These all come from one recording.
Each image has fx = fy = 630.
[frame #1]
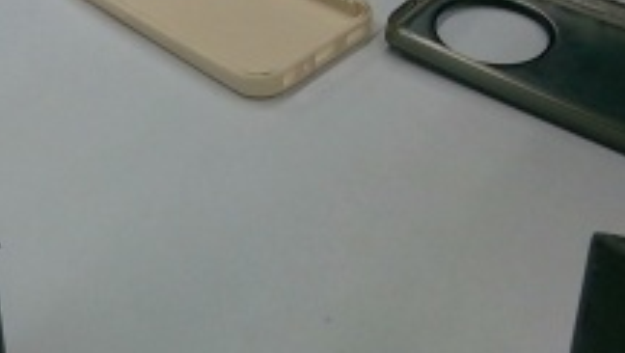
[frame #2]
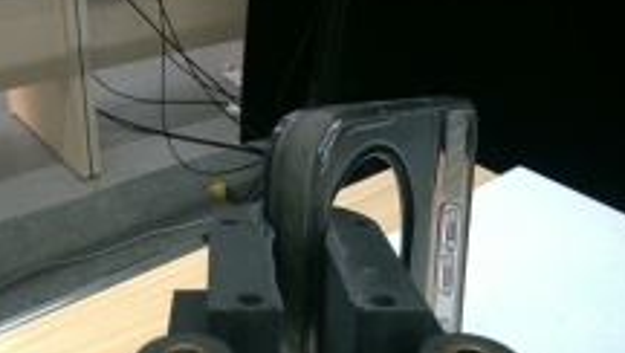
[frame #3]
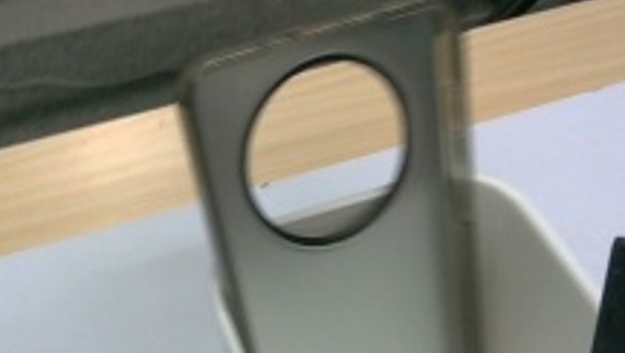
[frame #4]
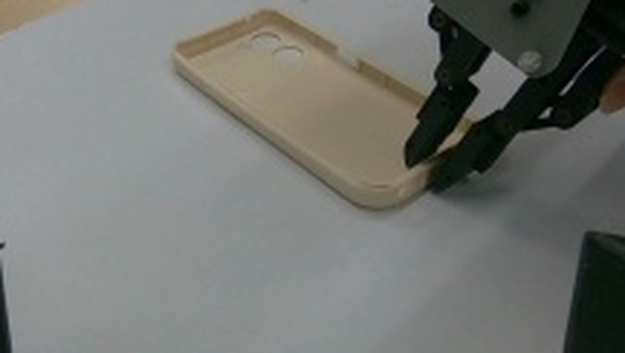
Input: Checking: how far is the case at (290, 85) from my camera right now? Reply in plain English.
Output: The case at (290, 85) has a depth from the camera of 35.3cm.
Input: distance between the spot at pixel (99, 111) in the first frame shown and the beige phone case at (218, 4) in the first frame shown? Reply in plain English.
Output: A straight line from the spot at pixel (99, 111) in the first frame shown to the beige phone case at (218, 4) in the first frame shown would be 9.5cm long.
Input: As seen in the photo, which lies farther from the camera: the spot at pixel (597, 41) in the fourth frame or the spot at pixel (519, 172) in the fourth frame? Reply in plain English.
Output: Of the spot at pixel (597, 41) in the fourth frame and the spot at pixel (519, 172) in the fourth frame, the more remote from the camera is the spot at pixel (519, 172) in the fourth frame.
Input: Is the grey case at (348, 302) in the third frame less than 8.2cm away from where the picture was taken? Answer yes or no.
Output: no
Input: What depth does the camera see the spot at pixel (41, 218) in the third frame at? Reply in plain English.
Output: The image puts the spot at pixel (41, 218) in the third frame at a depth of 32.8cm.
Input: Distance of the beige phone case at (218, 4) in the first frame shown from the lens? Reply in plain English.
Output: The z-distance from the camera to the beige phone case at (218, 4) in the first frame shown is 32.5cm.
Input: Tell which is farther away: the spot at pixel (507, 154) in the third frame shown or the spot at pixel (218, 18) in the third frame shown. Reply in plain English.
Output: Depth comparison of the spot at pixel (507, 154) in the third frame shown and the spot at pixel (218, 18) in the third frame shown: the farther is the spot at pixel (218, 18) in the third frame shown.
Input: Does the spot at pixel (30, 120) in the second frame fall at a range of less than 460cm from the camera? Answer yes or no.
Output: yes
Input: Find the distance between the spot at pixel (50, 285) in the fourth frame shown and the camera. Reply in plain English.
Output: The spot at pixel (50, 285) in the fourth frame shown lies at roughly 23.9cm from the camera.
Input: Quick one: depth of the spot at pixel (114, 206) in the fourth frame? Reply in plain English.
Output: Measured from the camera, the spot at pixel (114, 206) in the fourth frame is 27.5cm away.
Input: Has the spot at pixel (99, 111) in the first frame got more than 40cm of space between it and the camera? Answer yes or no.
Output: no
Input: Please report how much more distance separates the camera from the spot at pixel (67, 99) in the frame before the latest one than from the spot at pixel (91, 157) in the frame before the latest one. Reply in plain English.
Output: Subtracting the depth of the spot at pixel (91, 157) in the frame before the latest one from that of the spot at pixel (67, 99) in the frame before the latest one gives 100.6cm.
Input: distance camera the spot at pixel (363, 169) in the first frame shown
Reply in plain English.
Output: The camera is separated from the spot at pixel (363, 169) in the first frame shown by 24.5cm.
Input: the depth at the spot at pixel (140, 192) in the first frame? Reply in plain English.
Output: From the lens, the spot at pixel (140, 192) in the first frame is about 23.4cm away.
